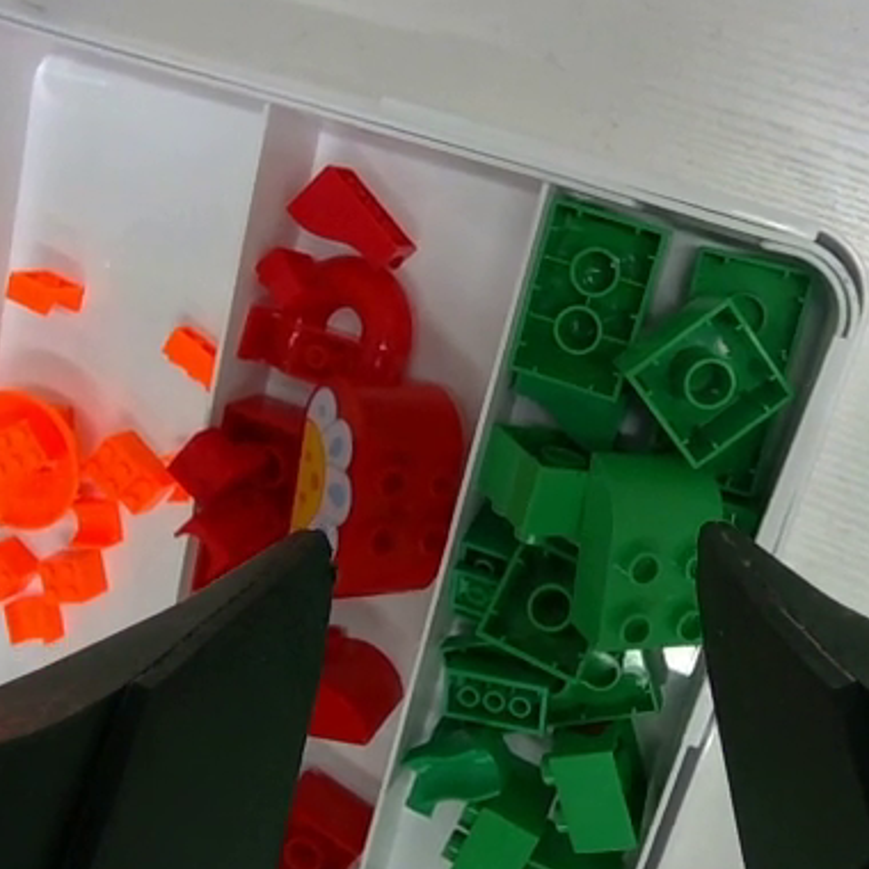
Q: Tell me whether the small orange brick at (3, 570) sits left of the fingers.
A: yes
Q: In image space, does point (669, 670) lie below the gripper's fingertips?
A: Yes.
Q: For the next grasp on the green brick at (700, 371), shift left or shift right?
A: Pretty sure it's right.
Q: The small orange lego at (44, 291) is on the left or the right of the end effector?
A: The small orange lego at (44, 291)? left.
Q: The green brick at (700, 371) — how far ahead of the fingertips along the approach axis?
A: 7.7 centimeters or so.
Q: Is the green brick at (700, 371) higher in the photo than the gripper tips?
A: Yes.
